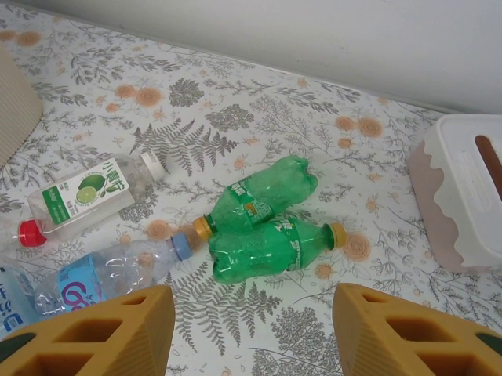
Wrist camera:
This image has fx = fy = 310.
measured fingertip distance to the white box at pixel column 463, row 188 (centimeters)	35.2
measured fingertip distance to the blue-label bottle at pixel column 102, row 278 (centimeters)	28.5
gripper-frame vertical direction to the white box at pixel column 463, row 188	down
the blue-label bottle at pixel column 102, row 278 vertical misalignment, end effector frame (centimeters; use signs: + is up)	-15.7
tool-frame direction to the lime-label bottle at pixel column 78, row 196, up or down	down
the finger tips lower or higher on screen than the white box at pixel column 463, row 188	lower
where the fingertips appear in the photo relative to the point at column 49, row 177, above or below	below
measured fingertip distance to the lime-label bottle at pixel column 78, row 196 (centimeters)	34.9
